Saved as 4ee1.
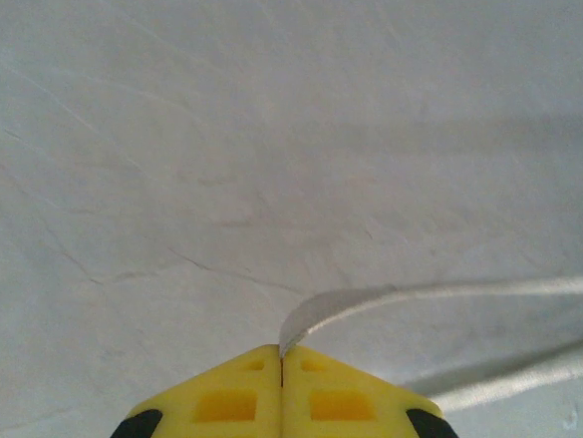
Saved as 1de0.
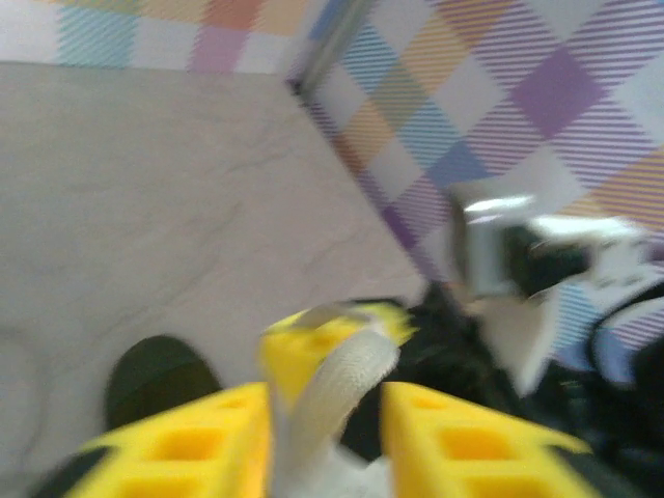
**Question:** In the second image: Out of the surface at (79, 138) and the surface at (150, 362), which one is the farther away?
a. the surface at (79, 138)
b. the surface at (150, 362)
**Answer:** a

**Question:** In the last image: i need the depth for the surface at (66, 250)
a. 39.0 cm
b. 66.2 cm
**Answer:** a

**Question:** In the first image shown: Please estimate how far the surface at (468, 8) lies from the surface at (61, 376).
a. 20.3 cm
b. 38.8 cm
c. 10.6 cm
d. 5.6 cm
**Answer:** a

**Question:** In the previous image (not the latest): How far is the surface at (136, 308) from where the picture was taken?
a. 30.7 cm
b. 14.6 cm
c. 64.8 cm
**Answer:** b

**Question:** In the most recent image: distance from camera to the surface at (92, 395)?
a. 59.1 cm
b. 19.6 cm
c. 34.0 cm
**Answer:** c

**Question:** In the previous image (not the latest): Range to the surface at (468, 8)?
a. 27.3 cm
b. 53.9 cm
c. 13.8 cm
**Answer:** c

